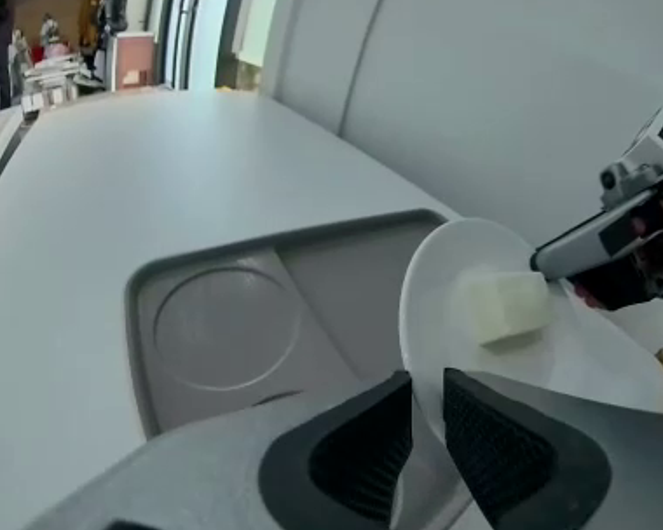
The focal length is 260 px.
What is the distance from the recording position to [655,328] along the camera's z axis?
0.239 metres

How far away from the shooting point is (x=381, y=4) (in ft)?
1.376

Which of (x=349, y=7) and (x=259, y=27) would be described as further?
(x=259, y=27)

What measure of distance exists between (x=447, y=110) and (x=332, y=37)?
1.248ft

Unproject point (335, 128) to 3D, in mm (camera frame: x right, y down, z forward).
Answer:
(-3, -350, 639)

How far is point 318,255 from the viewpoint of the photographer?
249 mm

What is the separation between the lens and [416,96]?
0.456 metres

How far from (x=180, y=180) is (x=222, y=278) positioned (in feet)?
0.696

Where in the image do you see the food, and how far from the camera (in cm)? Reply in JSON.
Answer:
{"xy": [501, 311], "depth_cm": 11.8}

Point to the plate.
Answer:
(454,267)

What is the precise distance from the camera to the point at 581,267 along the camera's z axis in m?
0.121

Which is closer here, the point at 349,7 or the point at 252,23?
the point at 349,7

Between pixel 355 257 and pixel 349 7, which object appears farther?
pixel 349 7

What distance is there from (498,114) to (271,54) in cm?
69.9

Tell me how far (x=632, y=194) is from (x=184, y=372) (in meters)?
0.341

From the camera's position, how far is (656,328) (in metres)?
0.236

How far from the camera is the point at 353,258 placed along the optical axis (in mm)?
253

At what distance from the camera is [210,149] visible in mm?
422

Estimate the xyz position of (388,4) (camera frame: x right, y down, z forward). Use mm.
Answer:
(77, -559, 409)
